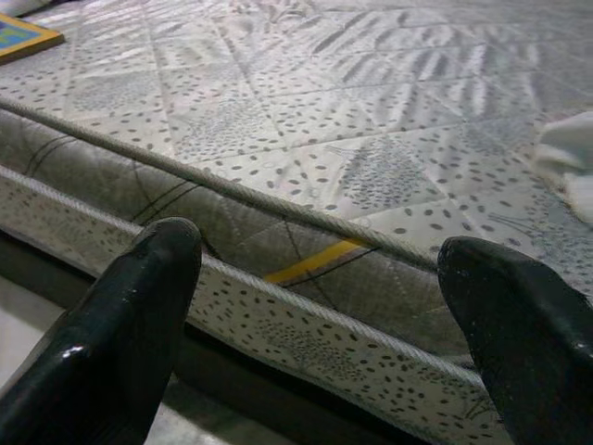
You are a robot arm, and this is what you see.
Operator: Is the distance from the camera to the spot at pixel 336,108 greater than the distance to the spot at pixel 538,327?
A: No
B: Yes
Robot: B
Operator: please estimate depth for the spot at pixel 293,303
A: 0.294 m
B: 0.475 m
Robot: A
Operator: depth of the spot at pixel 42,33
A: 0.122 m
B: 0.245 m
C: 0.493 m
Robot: C
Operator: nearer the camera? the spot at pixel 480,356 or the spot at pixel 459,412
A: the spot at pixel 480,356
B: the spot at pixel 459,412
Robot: A
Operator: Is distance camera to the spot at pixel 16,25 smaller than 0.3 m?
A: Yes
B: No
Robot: B
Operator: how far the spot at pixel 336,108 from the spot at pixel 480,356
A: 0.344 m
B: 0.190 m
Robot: A
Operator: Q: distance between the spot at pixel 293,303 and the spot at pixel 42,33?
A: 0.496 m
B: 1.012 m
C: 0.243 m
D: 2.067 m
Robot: A
